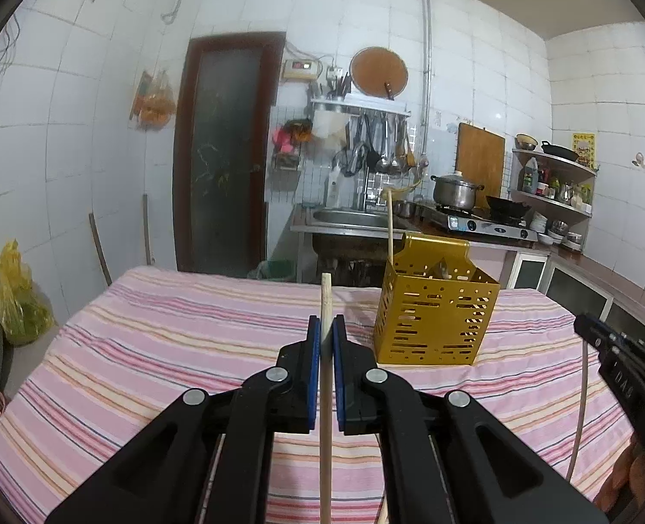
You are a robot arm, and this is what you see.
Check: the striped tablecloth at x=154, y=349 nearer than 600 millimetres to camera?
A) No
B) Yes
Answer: B) Yes
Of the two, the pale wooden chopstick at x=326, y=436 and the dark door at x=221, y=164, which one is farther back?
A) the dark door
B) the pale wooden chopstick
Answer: A) the dark door
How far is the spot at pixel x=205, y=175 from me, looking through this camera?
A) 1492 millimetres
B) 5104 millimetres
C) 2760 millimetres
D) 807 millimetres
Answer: A) 1492 millimetres
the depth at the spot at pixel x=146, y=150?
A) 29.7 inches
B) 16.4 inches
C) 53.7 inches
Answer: C) 53.7 inches
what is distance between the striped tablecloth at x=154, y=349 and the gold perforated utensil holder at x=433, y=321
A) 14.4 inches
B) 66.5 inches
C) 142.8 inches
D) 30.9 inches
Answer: A) 14.4 inches
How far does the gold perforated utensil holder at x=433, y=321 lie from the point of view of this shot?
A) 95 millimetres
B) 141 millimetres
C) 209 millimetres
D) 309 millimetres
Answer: D) 309 millimetres
